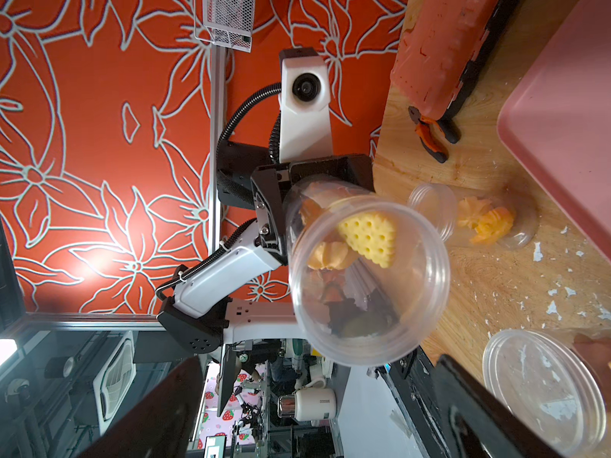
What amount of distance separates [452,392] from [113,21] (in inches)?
31.92

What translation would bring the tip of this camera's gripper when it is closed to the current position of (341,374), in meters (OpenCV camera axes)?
(0.111, 0.378, 0.715)

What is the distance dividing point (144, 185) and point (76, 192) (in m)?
0.159

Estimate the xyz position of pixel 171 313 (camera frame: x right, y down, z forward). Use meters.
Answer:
(-0.208, 0.123, 0.416)

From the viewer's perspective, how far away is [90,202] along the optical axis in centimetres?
68.6

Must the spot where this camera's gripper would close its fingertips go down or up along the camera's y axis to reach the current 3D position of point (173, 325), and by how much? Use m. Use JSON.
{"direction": "down", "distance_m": 0.095}

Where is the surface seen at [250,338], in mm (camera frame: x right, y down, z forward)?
(-97, 181, 466)

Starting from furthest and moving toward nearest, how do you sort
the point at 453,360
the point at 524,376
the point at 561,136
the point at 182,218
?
1. the point at 182,218
2. the point at 561,136
3. the point at 524,376
4. the point at 453,360

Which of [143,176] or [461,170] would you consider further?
[143,176]

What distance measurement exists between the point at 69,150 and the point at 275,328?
24.99 inches

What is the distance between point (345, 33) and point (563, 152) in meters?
0.564

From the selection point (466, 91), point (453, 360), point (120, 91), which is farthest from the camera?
point (120, 91)

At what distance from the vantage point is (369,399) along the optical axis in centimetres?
61.7

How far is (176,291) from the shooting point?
41.2cm

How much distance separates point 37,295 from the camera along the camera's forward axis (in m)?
0.755

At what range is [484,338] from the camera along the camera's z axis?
1.054ft

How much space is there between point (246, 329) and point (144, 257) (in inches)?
18.56

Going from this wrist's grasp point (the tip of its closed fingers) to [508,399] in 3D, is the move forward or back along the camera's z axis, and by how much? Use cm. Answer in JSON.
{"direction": "forward", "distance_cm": 7.5}

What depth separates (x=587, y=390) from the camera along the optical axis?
13.4 centimetres

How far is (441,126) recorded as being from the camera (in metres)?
0.404

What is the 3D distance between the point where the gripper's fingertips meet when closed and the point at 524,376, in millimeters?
158

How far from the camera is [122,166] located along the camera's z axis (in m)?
0.665

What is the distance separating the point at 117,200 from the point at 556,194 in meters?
0.865

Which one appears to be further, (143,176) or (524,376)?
(143,176)

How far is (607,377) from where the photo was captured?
15.2 centimetres

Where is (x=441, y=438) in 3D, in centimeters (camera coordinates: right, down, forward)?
(20.5, 29.2, 38.0)

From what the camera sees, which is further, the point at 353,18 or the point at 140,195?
the point at 140,195
